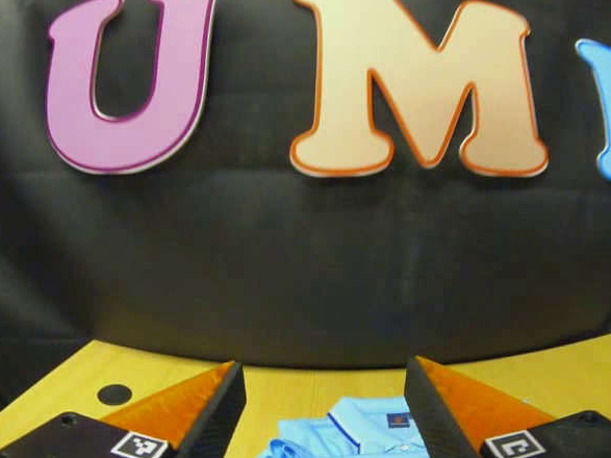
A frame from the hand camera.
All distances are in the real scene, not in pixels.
What's the as-the-crow-flies distance from pixel [210, 150] to pixel [586, 182]? 18.7 inches.
What's the z-distance of pixel [396, 289] from the camera? 15.1 inches.
With pixel [294, 98] as zero, what's the depth of pixel [430, 272]? 1.9 inches.
Along the viewing direction, how far away is pixel [353, 289]? 15.2 inches.
If I'm looking through this camera, how far away is pixel [586, 182]? 12.6 inches.
Guess how far pixel [210, 150] is from the lens. 13.5 inches.
camera to pixel [348, 451] distance pls 10.4 inches.
